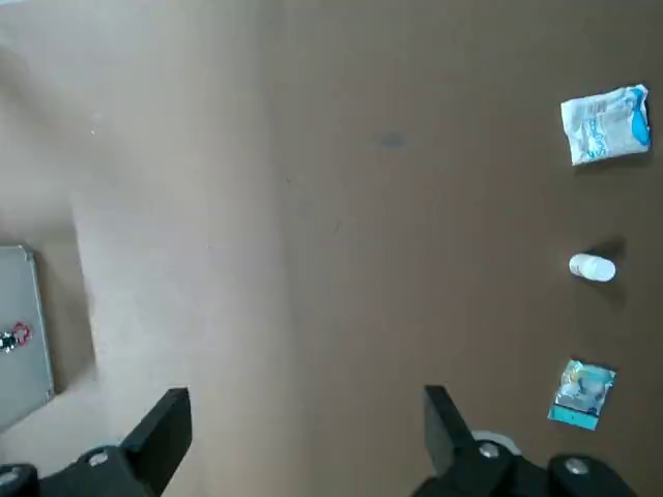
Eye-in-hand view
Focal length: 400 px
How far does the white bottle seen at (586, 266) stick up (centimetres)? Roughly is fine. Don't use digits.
Six centimetres.
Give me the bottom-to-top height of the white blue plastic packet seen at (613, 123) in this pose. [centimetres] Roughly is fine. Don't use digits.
Two centimetres.
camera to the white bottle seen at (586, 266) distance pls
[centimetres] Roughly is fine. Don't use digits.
Fifty-five centimetres.
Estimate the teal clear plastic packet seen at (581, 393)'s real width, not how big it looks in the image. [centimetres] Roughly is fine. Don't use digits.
Seven centimetres.
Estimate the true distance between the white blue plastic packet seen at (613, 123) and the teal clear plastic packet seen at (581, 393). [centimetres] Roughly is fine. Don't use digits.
Forty centimetres.
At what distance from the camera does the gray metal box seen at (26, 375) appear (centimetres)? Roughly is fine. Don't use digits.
Fifty-seven centimetres.
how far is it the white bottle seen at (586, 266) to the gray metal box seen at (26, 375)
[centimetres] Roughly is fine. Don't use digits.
Eighty-one centimetres.
